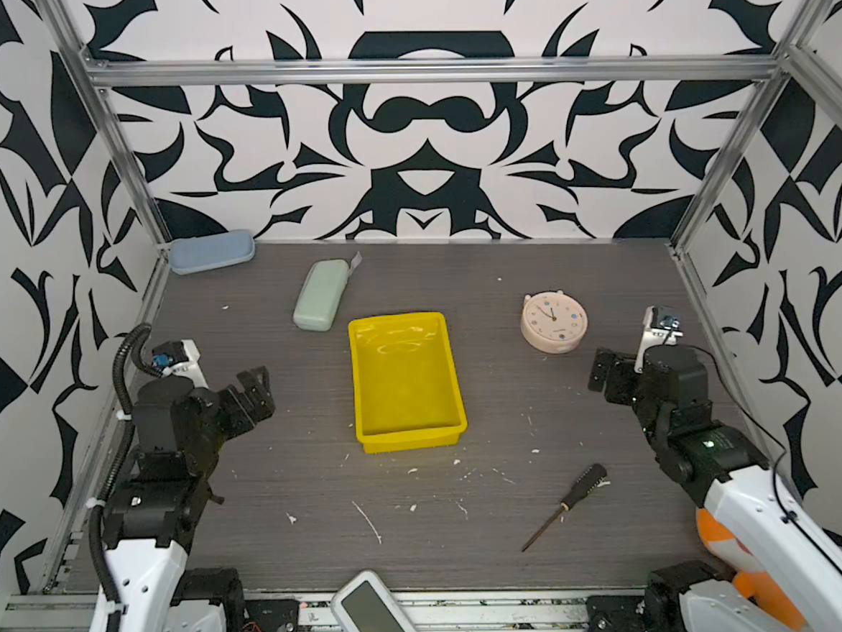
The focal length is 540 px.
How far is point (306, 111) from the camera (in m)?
1.034
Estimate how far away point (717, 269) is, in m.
1.154
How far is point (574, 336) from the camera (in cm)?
103.5
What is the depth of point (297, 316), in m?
1.064
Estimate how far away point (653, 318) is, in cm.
71.7
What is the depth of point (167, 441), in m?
0.556
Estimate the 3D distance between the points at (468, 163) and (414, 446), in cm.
57.8
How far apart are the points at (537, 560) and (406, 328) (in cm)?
45.3
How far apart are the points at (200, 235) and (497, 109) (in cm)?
69.7
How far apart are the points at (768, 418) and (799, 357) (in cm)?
15.0
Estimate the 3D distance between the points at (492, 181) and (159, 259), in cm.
79.2
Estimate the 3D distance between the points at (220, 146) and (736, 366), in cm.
112.2
